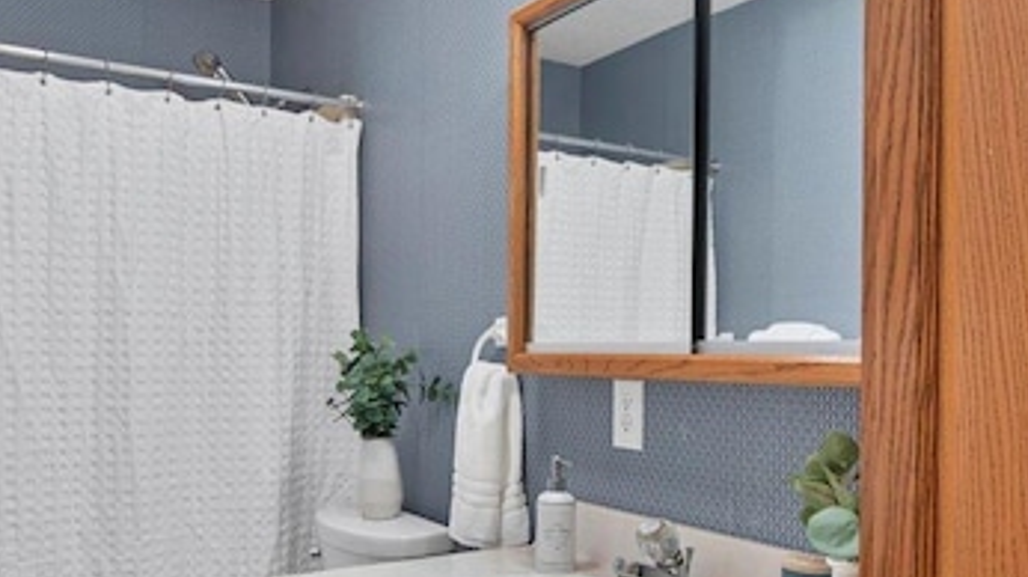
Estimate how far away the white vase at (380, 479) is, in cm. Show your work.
Edges: (381, 437), (381, 521)
Physical size ~ 20.7 cm
Size in pixels = 521 - 437 = 84 px
Focal length ~ 940 px
Distance from the camera = focal length * physical size / size in pixels = 940 * 20.7 / 84 = 231.6 cm
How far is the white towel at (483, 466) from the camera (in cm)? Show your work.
Edges: (489, 361), (488, 548)
Physical size ~ 37.9 cm
Size in pixels = sqrt((489 - 488)**2 + (548 - 361)**2) = 187 px
Distance from the camera = focal length * physical size / size in pixels = 940 * 37.9 / 187 = 190.5 cm
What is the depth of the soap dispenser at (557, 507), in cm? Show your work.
Edges: (555, 455), (555, 572)
Physical size ~ 20.7 cm
Size in pixels = 572 - 455 = 117 px
Distance from the camera = focal length * physical size / size in pixels = 940 * 20.7 / 117 = 166.3 cm
